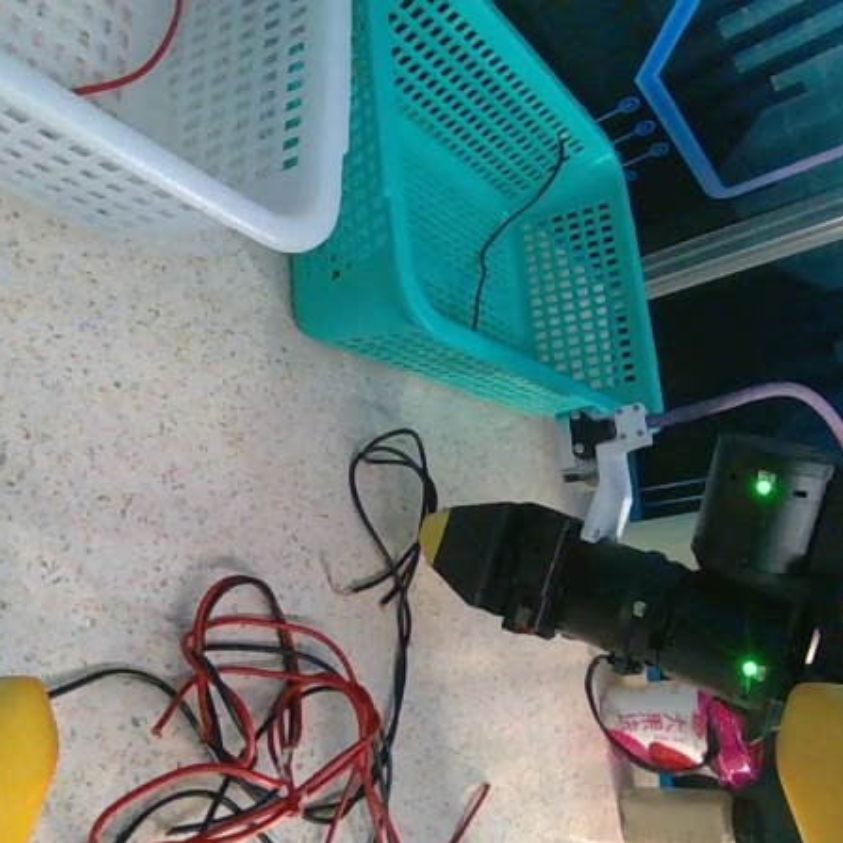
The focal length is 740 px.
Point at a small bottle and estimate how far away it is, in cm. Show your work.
Location: (681, 821)
Edges: (621, 823), (759, 823)
Span in the image = 759 - 621 = 138 px
Actual span ≈ 10.9 cm
Depth = focal length * actual span / span in the image = 740 * 10.9 / 138 = 58.4 cm
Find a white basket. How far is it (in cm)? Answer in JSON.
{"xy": [229, 136], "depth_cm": 32.0}
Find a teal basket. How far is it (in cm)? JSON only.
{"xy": [461, 127], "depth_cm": 56.3}
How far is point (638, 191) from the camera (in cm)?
75.0
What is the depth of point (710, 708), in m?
0.572
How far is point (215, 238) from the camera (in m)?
0.386
